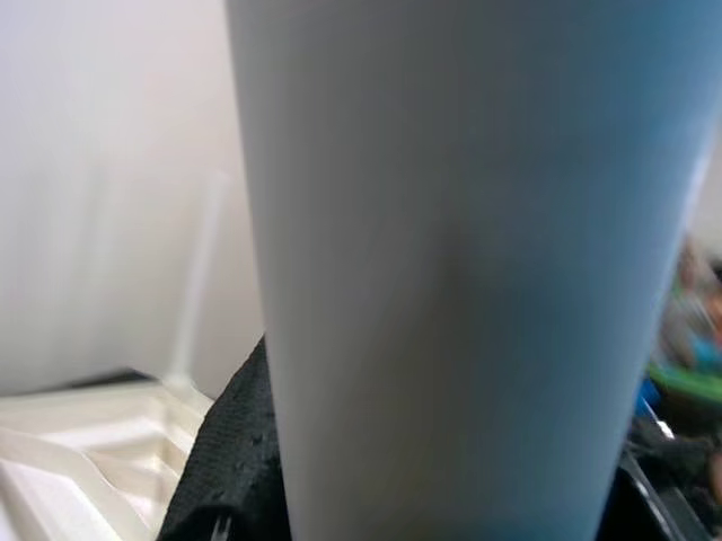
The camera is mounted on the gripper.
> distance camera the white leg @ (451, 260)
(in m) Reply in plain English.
0.050 meters or so.
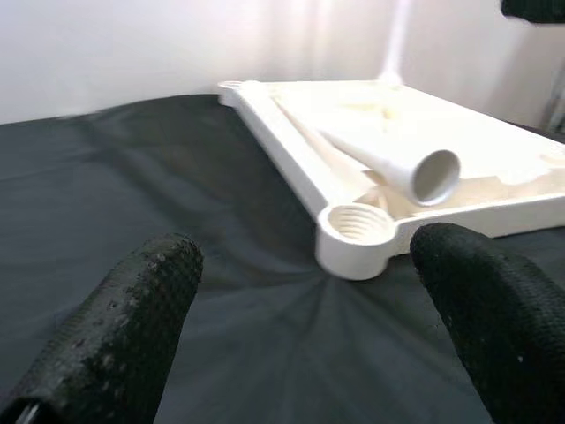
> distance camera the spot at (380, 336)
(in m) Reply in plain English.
0.216 meters or so.
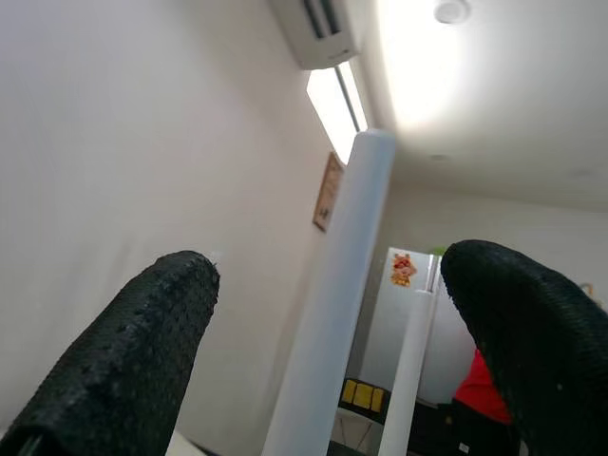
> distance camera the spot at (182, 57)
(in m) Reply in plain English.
0.855 meters or so.
